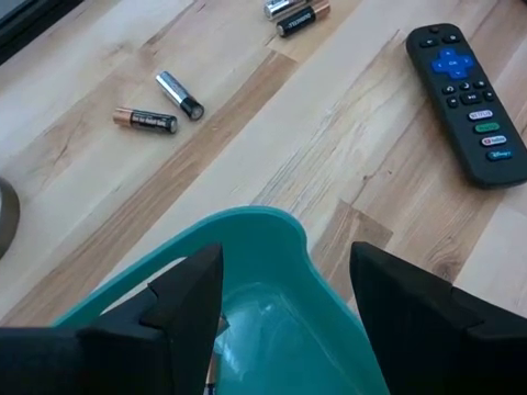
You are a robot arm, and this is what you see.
What is the distance that the fingertips are from the black remote at column 492, row 153? 18.8 centimetres
Along the approach direction, how far is the shorter dark battery at column 133, row 119 past the fingertips? 17.7 centimetres
Does the end effector need a leftward or rightward shift to align with the shorter dark battery at column 133, row 119? left
How far is the black-and-silver battery at column 177, row 93 from the fingertips, broken down into sideways, up-down and forward-back? left 6.9 centimetres; up 4.0 centimetres; forward 19.1 centimetres
